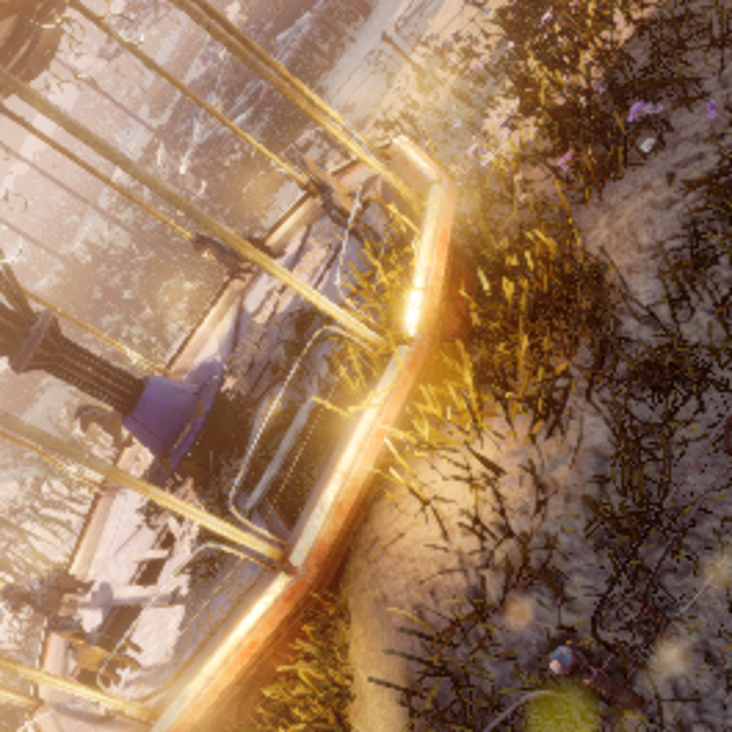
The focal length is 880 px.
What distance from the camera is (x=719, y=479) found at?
4557 mm

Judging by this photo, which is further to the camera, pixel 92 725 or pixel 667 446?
pixel 92 725

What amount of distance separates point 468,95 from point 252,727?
9.87 meters

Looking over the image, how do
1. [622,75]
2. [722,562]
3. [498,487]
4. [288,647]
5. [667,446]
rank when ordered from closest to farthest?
1. [722,562]
2. [667,446]
3. [498,487]
4. [288,647]
5. [622,75]

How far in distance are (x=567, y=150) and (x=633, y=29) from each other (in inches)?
49.9

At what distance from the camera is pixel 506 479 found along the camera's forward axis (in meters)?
6.04

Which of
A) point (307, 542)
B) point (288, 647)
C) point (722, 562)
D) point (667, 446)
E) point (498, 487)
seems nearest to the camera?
point (722, 562)

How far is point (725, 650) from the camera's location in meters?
4.61

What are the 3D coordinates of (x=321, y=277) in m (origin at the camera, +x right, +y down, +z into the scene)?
(-0.43, -0.90, 10.65)

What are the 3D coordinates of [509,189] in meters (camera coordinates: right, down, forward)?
(1.61, -1.82, 9.98)

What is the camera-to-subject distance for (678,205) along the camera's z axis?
7.14 meters

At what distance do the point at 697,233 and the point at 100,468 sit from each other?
4.49 metres

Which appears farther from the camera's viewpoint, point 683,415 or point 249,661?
point 249,661

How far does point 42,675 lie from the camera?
7.10m

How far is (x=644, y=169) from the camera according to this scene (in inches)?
311

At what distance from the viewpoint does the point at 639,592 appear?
4542 mm

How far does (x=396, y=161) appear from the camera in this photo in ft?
33.7

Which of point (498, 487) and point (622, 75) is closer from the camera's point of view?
point (498, 487)

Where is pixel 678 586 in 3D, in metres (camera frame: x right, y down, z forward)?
(1.85, 1.30, 4.89)

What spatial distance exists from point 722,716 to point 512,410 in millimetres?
2750

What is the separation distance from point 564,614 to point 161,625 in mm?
5069

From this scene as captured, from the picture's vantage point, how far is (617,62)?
8514 mm

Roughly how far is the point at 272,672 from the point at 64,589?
461 centimetres
